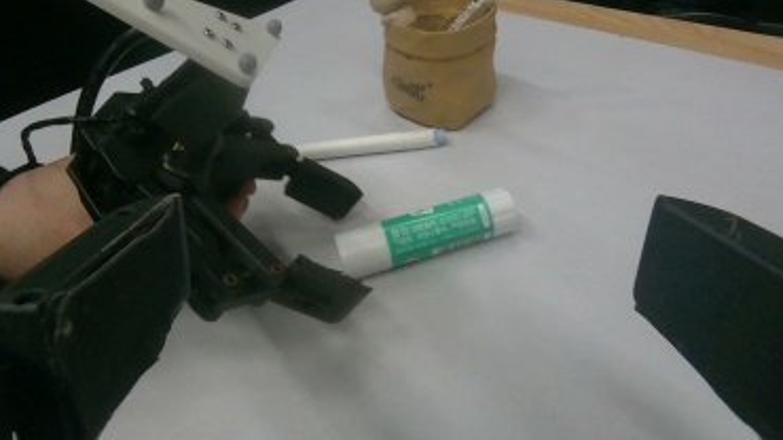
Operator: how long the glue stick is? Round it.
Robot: 4 inches
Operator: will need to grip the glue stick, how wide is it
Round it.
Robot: 1 inch
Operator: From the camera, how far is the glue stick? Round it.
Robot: 9 inches
